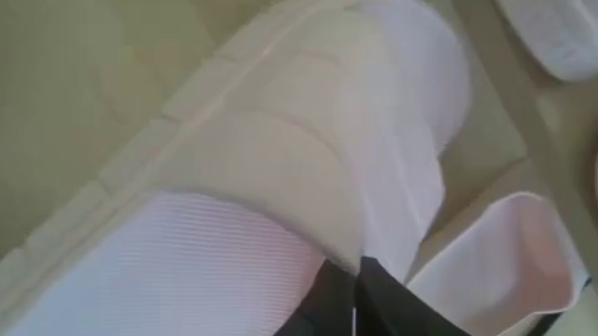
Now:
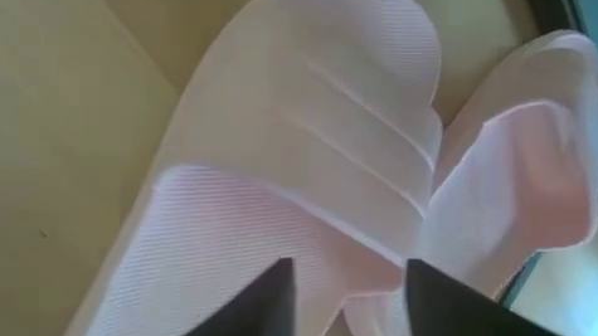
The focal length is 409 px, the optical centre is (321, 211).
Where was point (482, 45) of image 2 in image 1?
[495, 154]
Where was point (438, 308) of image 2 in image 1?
on the gripper
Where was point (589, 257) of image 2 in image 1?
out of view
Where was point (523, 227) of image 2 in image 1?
[522, 292]
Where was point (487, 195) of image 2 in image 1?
[492, 262]
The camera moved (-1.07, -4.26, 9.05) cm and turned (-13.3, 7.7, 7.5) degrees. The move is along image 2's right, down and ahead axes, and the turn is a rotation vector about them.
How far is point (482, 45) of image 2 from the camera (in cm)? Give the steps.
Same point in image 1: (495, 154)
Lens distortion: small
With the camera's turn undone = (495, 154) rotated by (13.3, -7.7, -7.5) degrees = (427, 38)
Shift in x = 427 - 482 = -55 px
Pixels from centre = 427 - 321 = 106 px
Depth = (focal length * move right - pixels from centre * move ahead) / shift = (409 * (-1.07) - 106 * 9.05) / (-55) = (-437.63 - 959.3) / (-55) = -1396.93 / (-55) = 25.4 cm
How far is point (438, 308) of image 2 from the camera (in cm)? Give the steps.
Same point in image 1: it moves with the camera, so can't triangulate
Depth by eye: about 8.4 cm
